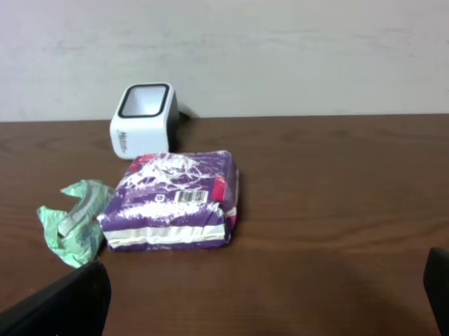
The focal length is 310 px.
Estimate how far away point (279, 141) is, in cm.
52.6
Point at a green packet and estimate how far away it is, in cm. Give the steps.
Pixel: (73, 234)
Edge pixels: (36, 213), (99, 227)
Span in pixels = √((99 − 36)² + (227 − 213)²) = 65 px
Physical span ≈ 6.6 cm
Distance from the camera = focal length × physical span / span in pixels = 310 × 6.6 / 65 = 31.5 cm
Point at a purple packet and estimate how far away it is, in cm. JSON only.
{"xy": [170, 210], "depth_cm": 30.1}
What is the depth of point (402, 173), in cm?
42.8
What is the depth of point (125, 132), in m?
0.47
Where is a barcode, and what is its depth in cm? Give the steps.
Pixel: (185, 195)
Edge pixels: (176, 196), (207, 196)
Span in pixels = 207 − 176 = 31 px
Physical span ≈ 3.1 cm
Distance from the camera = focal length × physical span / span in pixels = 310 × 3.1 / 31 = 31.0 cm
